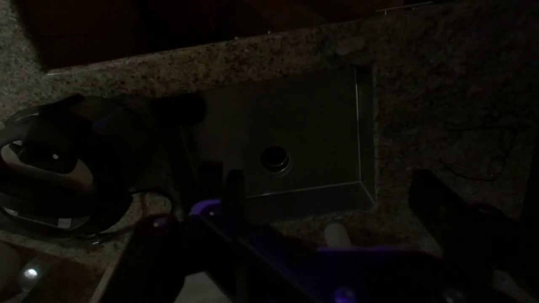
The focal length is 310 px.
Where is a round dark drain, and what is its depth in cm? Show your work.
Pixel: (276, 158)
Opposite edges: (267, 148), (283, 170)
Apparent span = √((283 − 267)² + (170 − 148)²) = 27 px
Real span ≈ 8.6 cm
Depth = focal length × real span / apparent span = 310 × 8.6 / 27 = 98.7 cm
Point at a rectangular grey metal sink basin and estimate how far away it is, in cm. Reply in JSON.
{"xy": [320, 113], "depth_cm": 87.3}
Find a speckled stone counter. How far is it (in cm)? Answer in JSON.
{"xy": [201, 67], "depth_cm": 67.9}
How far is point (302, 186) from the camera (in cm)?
98.5
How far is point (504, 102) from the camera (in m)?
0.72
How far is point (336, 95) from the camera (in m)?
0.84
